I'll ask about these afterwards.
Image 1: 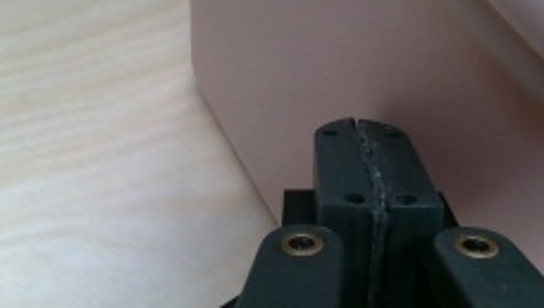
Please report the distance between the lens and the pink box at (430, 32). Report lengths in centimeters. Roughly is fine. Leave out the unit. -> 8
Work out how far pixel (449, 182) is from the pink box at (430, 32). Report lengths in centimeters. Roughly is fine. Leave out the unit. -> 3
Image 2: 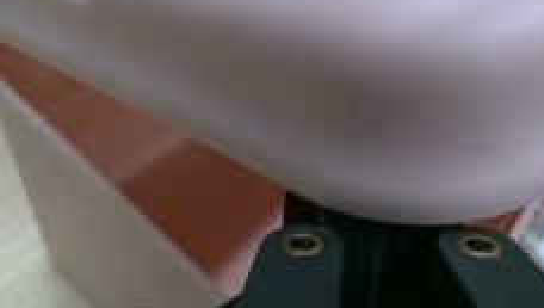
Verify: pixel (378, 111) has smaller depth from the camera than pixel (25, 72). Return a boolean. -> true
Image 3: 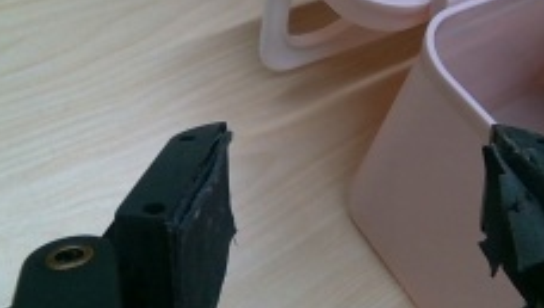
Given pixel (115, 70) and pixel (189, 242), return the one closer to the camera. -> pixel (189, 242)
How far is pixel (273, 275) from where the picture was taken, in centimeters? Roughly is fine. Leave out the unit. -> 26
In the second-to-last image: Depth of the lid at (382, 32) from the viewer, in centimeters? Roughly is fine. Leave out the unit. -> 7
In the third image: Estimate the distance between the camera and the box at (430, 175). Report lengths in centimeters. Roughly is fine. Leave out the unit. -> 20
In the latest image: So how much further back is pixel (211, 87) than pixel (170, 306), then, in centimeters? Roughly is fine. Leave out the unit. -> 24
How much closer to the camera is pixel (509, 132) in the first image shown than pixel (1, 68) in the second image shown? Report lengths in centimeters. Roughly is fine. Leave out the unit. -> 9
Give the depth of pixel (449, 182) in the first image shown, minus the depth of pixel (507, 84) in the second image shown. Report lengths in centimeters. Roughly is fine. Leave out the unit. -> 2
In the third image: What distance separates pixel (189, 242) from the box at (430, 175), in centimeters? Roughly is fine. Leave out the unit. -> 15
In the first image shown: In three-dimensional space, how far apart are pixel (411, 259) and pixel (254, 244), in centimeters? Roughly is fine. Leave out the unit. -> 11
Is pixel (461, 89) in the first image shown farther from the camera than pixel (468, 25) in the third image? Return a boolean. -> false
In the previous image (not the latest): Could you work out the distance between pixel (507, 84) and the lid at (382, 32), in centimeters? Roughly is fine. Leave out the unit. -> 2
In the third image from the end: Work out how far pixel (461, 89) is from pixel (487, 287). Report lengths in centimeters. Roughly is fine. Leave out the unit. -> 3
